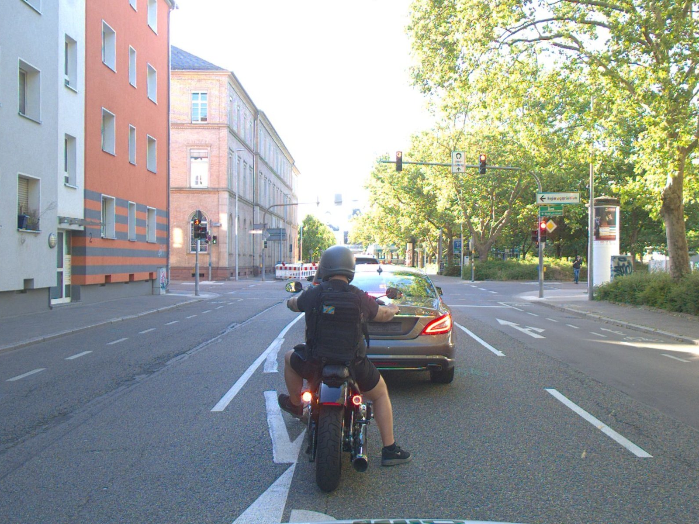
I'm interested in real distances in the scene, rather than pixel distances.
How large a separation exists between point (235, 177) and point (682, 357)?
4296cm

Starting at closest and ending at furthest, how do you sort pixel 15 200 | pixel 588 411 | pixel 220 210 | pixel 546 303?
pixel 588 411 → pixel 15 200 → pixel 546 303 → pixel 220 210

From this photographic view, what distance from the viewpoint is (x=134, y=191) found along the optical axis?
87.6ft

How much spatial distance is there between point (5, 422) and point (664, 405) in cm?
683

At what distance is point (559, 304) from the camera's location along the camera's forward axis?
24682 millimetres

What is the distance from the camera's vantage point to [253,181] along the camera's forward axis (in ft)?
198

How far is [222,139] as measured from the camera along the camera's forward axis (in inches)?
1905

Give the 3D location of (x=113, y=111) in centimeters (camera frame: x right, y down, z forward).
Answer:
(-811, -495, 2453)

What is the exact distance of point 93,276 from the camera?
74.3 ft

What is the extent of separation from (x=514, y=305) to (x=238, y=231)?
27.6m

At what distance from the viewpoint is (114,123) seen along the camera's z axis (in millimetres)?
24685

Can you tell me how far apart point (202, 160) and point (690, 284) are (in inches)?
1655

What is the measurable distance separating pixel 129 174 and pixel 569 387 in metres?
21.1

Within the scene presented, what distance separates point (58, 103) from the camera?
65.5ft

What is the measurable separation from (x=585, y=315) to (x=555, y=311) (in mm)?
1097

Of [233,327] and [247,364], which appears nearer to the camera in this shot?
[247,364]

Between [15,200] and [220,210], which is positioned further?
[220,210]

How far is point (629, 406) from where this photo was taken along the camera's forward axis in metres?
7.54

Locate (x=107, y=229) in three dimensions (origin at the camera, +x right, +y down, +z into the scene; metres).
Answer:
(-8.38, -1.07, 24.71)

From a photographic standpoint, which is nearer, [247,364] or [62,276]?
[247,364]

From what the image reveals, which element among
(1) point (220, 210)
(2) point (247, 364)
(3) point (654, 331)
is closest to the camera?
(2) point (247, 364)

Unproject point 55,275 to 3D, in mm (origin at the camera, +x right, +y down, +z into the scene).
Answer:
(-8139, 352, 19794)

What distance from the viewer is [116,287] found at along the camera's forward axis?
83.4 feet
